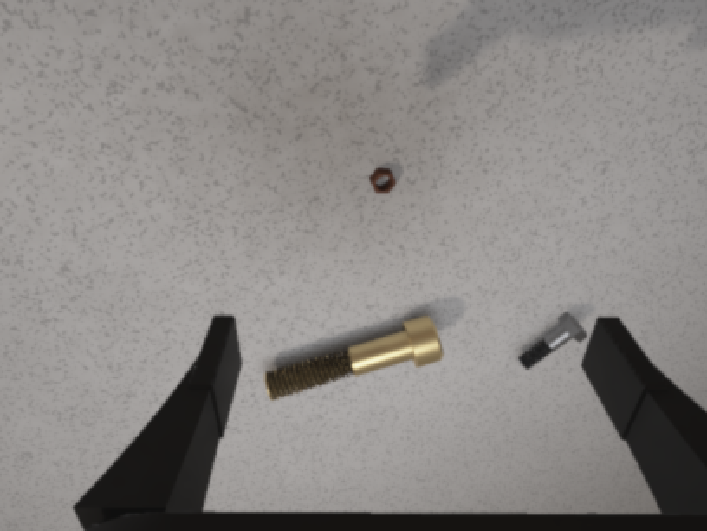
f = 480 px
the bolt seen at (361, 360) observed depth = 25.1 centimetres
depth reading for the surface at (664, 358) = 34.8 centimetres
the surface at (231, 68) or the surface at (191, 188) farther away = The surface at (191, 188)
measured distance the nut seen at (387, 184) to the bolt seen at (361, 360) = 9.5 centimetres
distance from the surface at (231, 68) to the surface at (624, 202) = 19.9 centimetres
est. distance the surface at (477, 32) to the surface at (212, 2) = 9.4 centimetres
